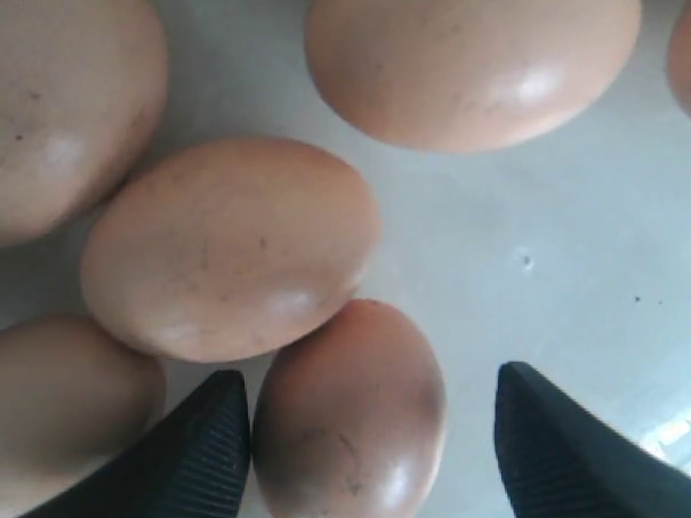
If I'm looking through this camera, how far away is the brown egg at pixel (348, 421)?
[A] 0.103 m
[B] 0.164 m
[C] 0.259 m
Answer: A
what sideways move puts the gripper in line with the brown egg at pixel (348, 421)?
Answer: left: 0.004 m
